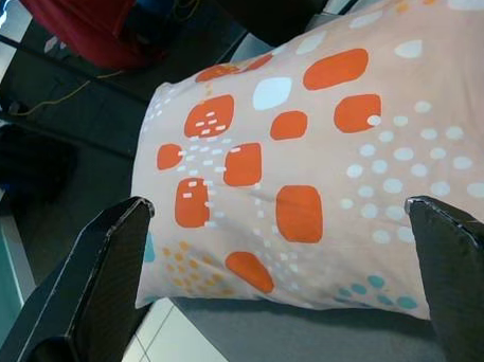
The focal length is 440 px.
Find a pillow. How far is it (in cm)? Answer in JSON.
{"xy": [281, 161], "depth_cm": 50.4}
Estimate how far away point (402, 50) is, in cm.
46.5
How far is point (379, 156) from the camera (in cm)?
43.2
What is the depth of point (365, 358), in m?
0.54
